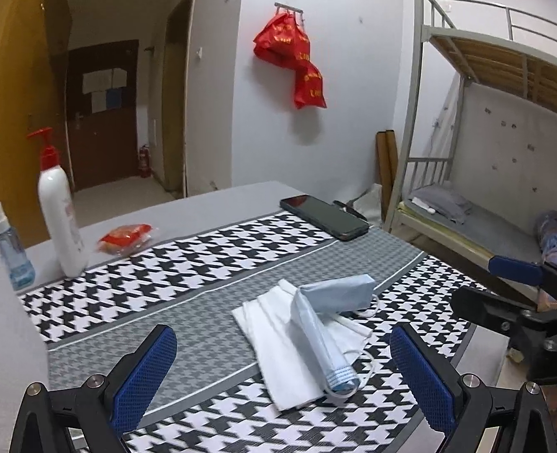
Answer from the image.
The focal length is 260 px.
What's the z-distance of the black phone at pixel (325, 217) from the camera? 17.2 in.
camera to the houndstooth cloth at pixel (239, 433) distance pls 5.4 in.
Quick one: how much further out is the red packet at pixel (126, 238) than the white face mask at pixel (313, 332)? 5.7 in.
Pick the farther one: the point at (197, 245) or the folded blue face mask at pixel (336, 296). The point at (197, 245).
